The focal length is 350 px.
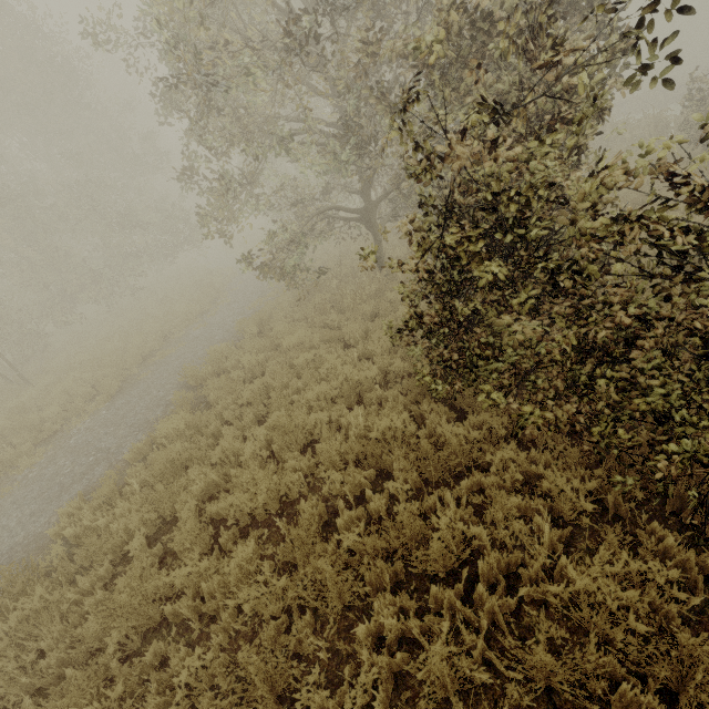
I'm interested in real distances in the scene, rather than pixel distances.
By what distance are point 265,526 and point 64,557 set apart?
3.14 m

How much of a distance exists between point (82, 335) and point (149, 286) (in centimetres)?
740

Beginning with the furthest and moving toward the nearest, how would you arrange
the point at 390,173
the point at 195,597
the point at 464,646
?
1. the point at 390,173
2. the point at 195,597
3. the point at 464,646

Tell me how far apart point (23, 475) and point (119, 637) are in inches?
253

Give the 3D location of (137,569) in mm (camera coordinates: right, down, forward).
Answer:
(-2675, 2662, 4379)

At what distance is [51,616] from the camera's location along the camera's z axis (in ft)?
14.9

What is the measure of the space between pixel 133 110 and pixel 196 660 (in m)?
26.1

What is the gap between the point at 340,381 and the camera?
7.05 metres

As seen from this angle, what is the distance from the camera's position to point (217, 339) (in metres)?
12.2

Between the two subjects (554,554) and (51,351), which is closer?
(554,554)

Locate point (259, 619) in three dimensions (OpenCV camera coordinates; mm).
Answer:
(-1055, 2956, 3949)

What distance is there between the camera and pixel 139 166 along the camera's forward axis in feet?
69.3

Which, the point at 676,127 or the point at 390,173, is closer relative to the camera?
the point at 390,173

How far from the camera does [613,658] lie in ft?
8.77

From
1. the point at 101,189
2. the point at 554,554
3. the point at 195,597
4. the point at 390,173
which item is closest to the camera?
the point at 554,554

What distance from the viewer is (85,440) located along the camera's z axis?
8.66m

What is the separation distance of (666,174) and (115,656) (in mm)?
6429

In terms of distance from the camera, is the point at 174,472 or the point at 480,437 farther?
the point at 174,472

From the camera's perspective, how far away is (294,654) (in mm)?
3574

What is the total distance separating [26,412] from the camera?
412 inches

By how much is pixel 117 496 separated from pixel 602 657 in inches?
261

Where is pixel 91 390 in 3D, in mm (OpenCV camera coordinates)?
(-8100, 1108, 10914)

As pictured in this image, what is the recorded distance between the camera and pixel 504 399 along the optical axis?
358cm
